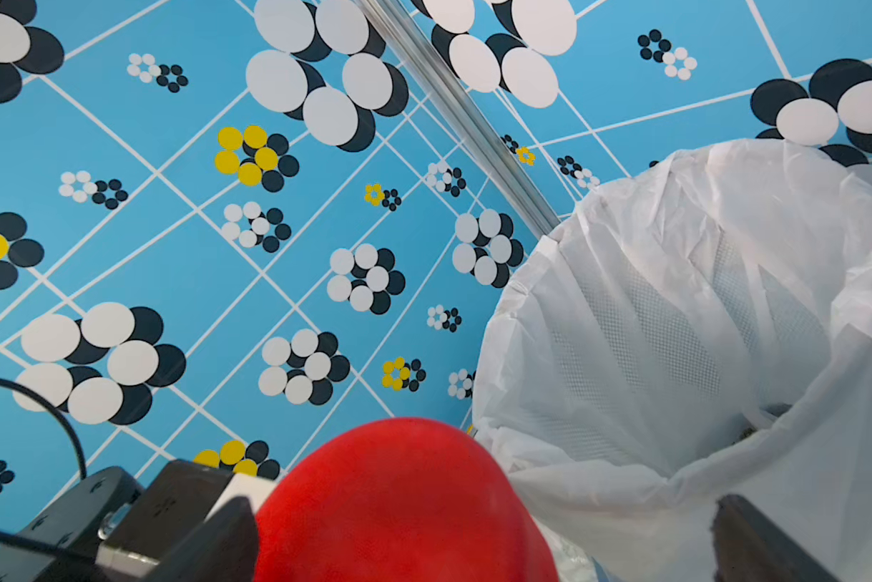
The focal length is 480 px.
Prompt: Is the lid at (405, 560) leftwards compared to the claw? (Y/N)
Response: Y

